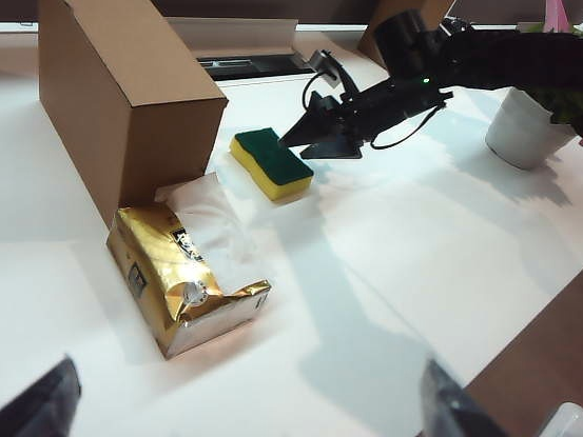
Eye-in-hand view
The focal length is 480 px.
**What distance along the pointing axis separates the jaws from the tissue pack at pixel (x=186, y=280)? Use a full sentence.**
Only counting the approach direction, the tissue pack at pixel (x=186, y=280) is forward of the fingertip plane by 25.8 centimetres.

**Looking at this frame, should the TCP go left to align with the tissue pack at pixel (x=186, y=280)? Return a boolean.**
true

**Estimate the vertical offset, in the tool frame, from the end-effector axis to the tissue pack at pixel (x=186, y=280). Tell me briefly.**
You'd move 19.4 centimetres down.

